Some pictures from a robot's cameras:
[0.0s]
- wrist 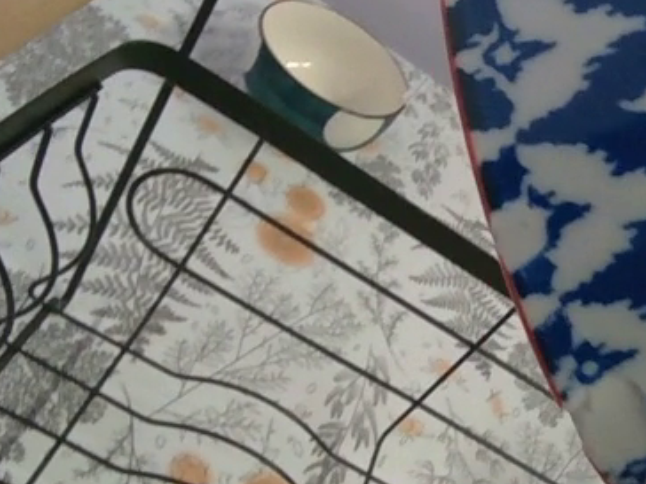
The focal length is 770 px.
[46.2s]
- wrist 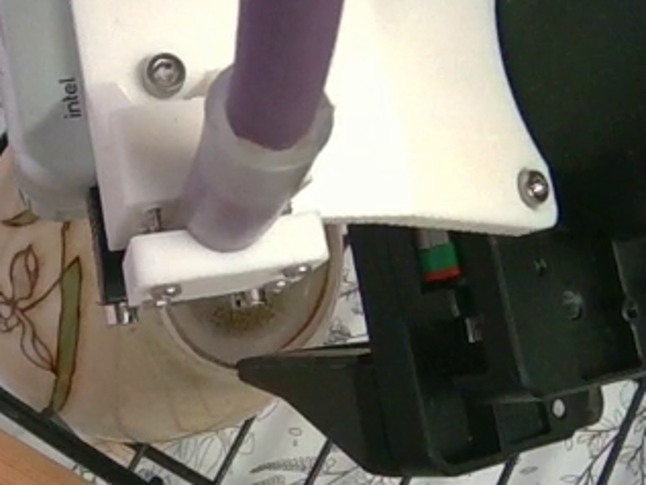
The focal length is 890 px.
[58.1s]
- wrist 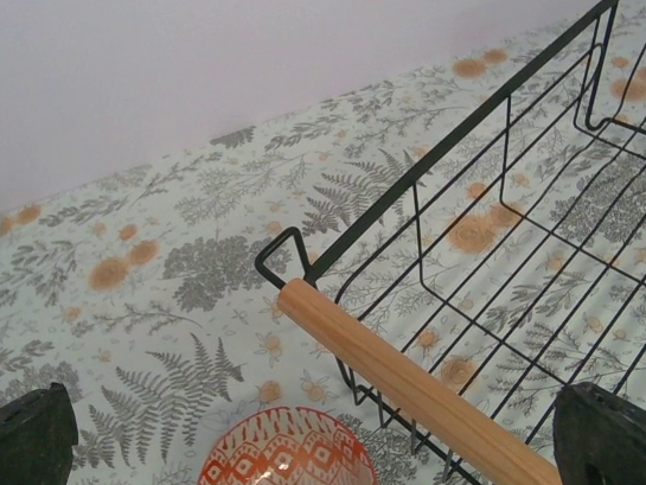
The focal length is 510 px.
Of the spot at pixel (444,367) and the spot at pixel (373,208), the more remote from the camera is the spot at pixel (444,367).
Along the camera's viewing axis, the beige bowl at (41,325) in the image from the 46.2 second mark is 22.5 cm out.
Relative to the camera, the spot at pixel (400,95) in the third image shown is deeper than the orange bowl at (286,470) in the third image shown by 26.2 cm.
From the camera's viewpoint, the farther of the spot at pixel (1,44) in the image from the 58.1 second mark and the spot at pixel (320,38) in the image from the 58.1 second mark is the spot at pixel (320,38) in the image from the 58.1 second mark.
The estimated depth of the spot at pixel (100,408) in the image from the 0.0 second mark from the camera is 38.0 cm.
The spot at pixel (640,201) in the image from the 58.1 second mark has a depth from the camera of 49.2 cm.
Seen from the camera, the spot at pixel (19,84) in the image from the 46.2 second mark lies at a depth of 10.7 cm.
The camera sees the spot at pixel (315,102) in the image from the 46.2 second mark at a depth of 8.7 cm.
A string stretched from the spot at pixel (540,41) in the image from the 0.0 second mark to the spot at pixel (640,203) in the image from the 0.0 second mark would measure 2.0 cm.
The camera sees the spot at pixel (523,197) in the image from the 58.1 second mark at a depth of 51.4 cm.
